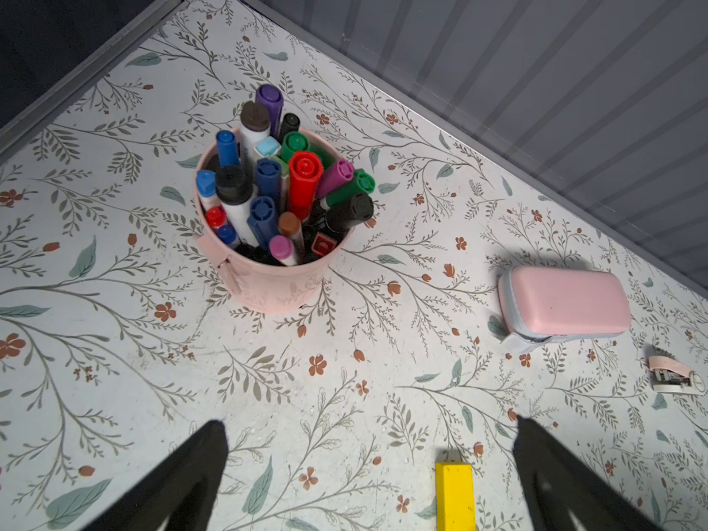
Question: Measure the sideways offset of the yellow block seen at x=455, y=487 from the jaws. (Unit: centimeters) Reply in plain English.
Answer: In the left-right direction, the yellow block seen at x=455, y=487 is displaced from the claw by 7.3 centimeters to the right.

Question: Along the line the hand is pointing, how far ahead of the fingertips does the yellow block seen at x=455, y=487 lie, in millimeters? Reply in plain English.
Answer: Along the tool axis, the yellow block seen at x=455, y=487 sits beyond the tool tip by 81 millimeters.

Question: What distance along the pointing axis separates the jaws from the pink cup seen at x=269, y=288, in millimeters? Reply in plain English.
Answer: Along the gripper's pointing direction, the pink cup seen at x=269, y=288 lies ahead of the fingertips by 101 millimeters.

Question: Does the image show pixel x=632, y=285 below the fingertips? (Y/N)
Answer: N.

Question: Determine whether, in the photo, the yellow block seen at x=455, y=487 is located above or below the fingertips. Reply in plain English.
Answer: In the photo, the yellow block seen at x=455, y=487 is below the fingertips.

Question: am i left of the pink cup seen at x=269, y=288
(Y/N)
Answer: N.

